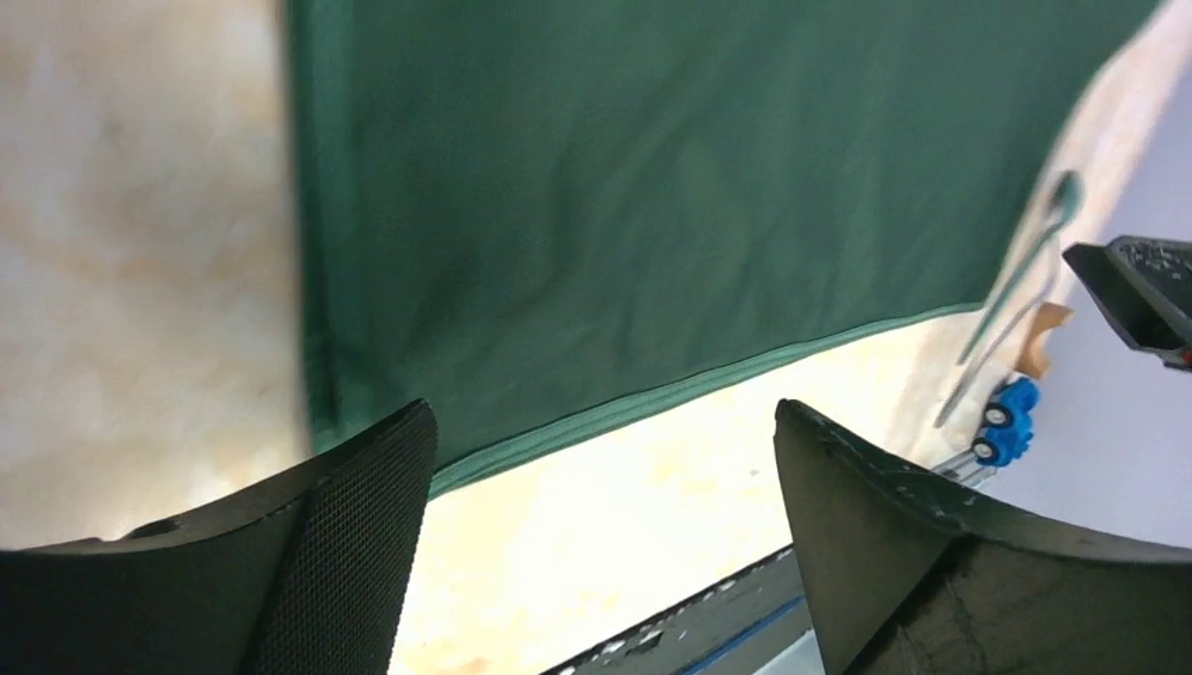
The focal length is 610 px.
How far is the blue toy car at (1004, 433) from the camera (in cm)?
63.6
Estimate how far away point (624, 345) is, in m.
0.220
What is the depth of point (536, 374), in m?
0.198
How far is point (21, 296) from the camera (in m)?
0.109
